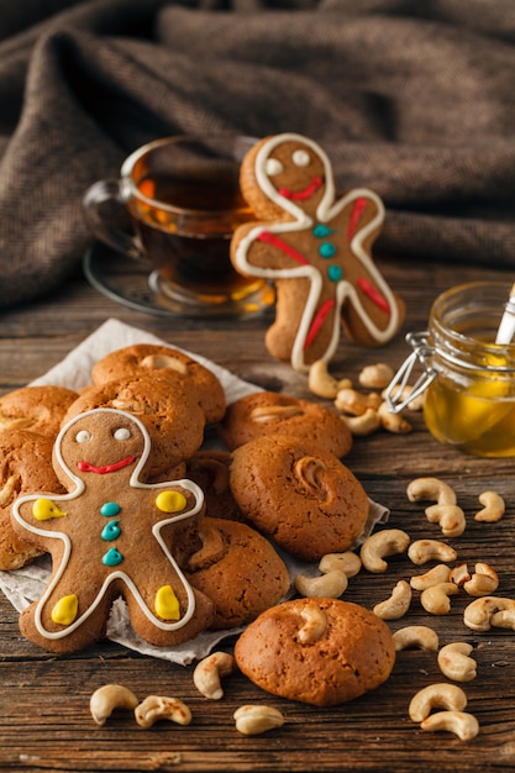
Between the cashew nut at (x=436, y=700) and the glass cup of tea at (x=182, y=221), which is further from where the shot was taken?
Probably the glass cup of tea.

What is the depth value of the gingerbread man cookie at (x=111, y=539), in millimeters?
I'd estimate 696 millimeters.

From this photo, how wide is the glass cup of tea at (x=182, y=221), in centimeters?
It's about 8.4 centimeters across.

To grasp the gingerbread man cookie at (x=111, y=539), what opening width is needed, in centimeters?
My estimate is 8.1 centimeters.

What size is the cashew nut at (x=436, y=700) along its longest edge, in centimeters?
It's about 2.6 centimeters long.

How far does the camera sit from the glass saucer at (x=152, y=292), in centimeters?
The camera is 96.1 centimeters from the glass saucer at (x=152, y=292).

